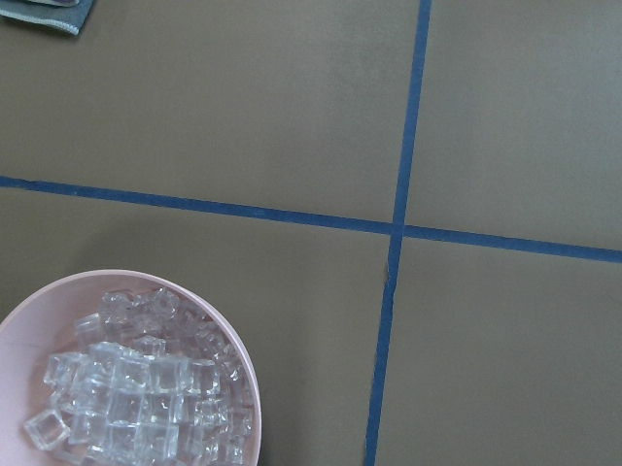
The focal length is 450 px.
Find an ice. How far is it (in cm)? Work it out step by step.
Position in the image: (46, 427)
Edge pixels: (38, 414), (57, 445)
Apparent span = √((57 − 38)² + (445 − 414)²) = 36 px
Real span ≈ 2.7 cm
Depth = focal length × real span ÷ apparent span = 450 × 2.7 ÷ 36 = 33.8 cm
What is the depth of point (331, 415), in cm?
37.9
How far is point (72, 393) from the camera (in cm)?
33.7
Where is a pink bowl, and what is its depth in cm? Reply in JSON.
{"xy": [37, 329], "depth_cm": 33.4}
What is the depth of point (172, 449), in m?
0.331
